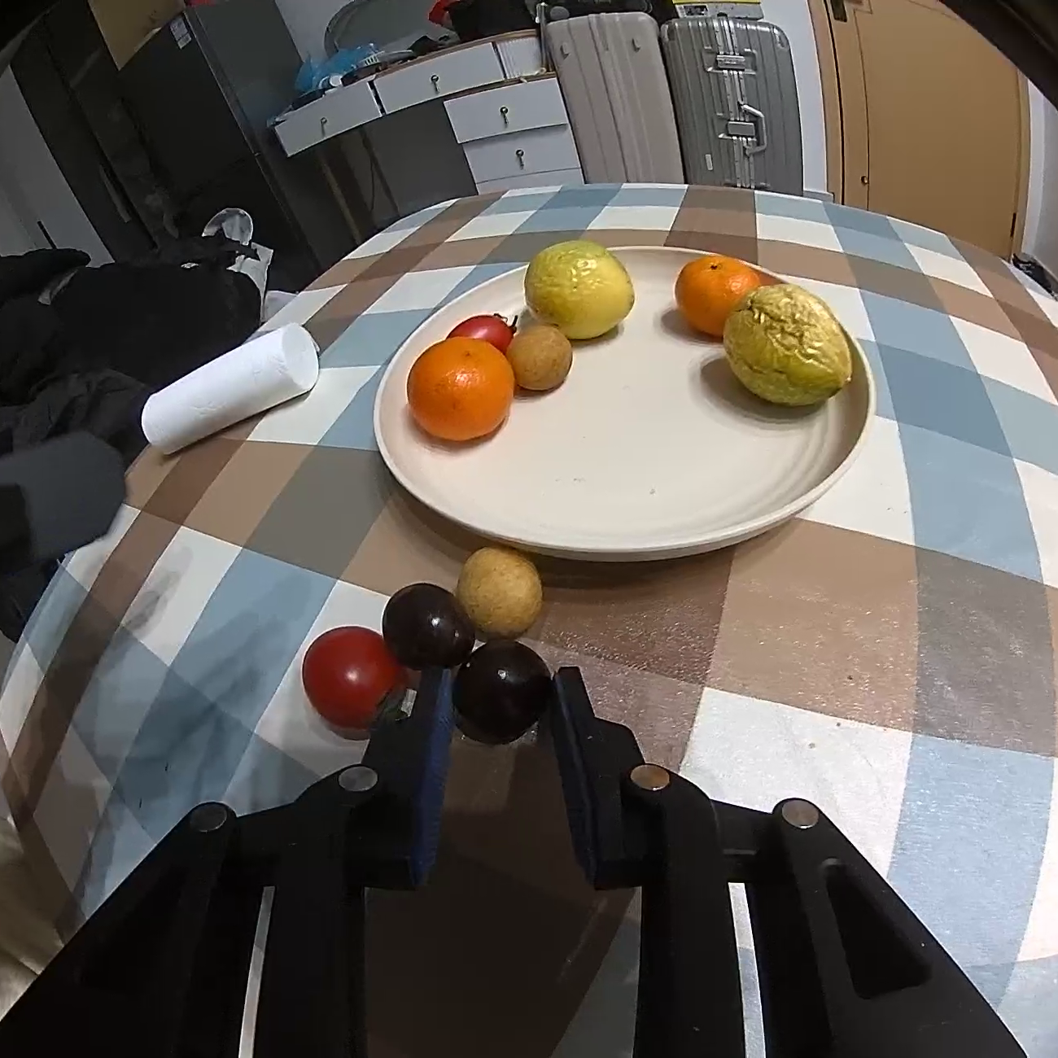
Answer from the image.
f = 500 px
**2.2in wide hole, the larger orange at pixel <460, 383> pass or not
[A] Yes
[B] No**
[A] Yes

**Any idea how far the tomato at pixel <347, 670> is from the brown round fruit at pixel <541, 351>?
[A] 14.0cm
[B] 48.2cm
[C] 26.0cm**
[A] 14.0cm

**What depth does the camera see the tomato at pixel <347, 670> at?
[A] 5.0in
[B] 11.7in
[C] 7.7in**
[A] 5.0in

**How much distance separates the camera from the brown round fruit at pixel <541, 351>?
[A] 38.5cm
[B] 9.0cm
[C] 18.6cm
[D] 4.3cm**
[C] 18.6cm

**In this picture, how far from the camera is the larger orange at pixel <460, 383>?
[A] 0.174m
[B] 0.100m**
[A] 0.174m

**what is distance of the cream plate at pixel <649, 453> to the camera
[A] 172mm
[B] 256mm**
[A] 172mm

